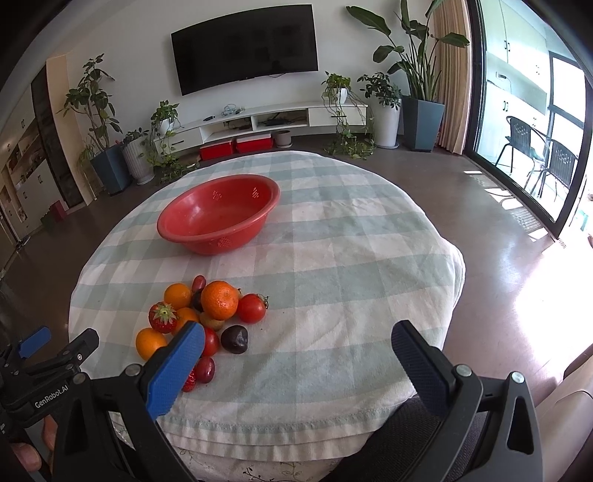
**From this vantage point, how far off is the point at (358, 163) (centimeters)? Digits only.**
165.0

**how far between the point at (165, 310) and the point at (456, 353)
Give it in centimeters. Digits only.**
88.2

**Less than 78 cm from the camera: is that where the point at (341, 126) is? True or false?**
False.

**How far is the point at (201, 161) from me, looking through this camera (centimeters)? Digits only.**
202.7

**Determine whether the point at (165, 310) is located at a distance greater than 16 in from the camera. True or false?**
False.

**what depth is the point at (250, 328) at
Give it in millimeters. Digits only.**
235

